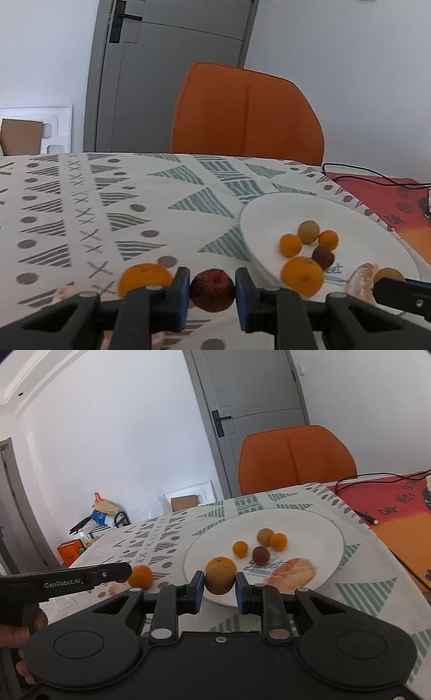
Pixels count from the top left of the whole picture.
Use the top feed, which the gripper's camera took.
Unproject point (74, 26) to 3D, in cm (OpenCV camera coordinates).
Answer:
(-69.9, -75.9, 128.0)

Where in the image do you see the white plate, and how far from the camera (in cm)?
(372,224), 34.1 cm

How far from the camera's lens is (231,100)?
0.794 metres

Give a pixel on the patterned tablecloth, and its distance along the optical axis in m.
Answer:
(12, 224), 0.253 m

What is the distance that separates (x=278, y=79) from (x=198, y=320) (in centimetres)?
80.0

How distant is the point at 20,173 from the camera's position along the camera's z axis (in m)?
0.350

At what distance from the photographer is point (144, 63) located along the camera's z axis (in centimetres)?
151.3

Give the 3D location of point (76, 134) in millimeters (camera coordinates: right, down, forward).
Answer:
(-744, -230, 1509)

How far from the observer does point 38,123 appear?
1360 mm

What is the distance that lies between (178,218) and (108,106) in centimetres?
137.3

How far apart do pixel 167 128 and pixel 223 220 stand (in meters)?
1.435

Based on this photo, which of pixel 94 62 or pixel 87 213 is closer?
pixel 87 213

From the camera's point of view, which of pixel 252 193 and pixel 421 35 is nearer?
pixel 252 193

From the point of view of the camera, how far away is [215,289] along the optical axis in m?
0.125

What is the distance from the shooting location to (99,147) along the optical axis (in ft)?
5.232

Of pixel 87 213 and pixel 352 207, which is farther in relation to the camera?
pixel 352 207

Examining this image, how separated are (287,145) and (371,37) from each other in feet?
1.884

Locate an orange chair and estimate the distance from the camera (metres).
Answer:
[246,114], 0.837 metres

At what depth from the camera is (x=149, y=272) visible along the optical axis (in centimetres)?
20.3

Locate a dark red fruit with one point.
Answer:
(212, 289)

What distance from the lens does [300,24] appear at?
1292 mm
